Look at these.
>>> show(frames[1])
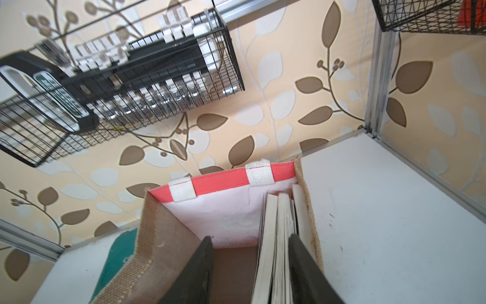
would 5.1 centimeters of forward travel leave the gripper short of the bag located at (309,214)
yes
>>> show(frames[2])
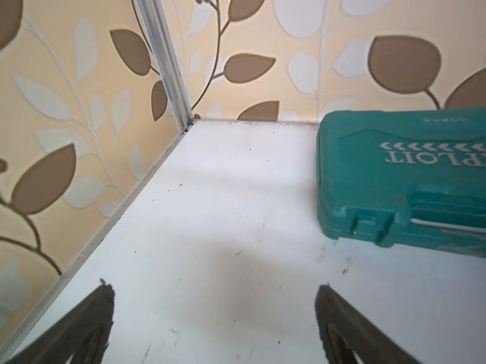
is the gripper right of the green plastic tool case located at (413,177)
no
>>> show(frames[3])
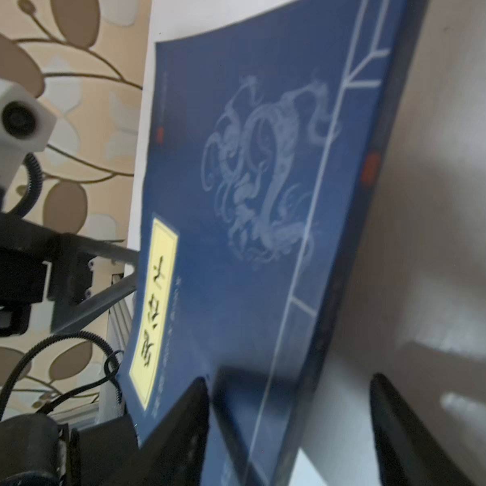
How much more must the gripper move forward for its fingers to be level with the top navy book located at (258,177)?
roughly 2.5 centimeters
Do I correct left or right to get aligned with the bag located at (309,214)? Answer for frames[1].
right
